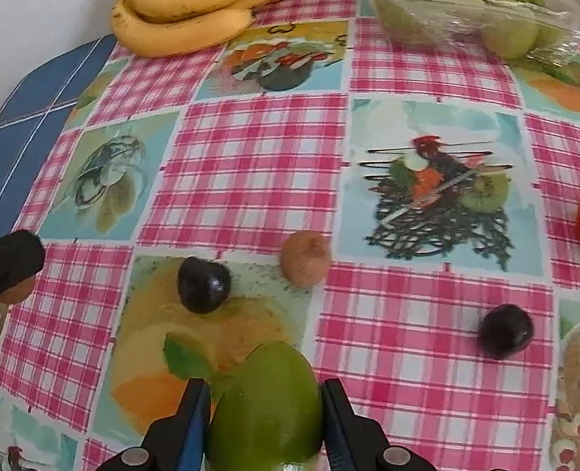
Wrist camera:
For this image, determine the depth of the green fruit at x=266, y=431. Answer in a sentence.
Relative to the camera, the green fruit at x=266, y=431 sits at a depth of 8.4 cm.
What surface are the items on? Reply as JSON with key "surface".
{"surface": "table covered with a checked, food-print tablecloth"}
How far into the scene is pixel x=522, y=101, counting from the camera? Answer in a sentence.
Along the camera's viewing axis, pixel x=522, y=101 is 20.6 cm out.
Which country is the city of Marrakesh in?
Marrakesh is in Morocco.
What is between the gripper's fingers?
A green fruit is between the gripper's fingers.
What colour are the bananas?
Yellow
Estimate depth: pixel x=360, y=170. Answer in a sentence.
The depth at pixel x=360, y=170 is 20.7 cm.
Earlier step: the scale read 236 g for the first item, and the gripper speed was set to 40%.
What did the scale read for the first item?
The scale read 236 g for the first item.
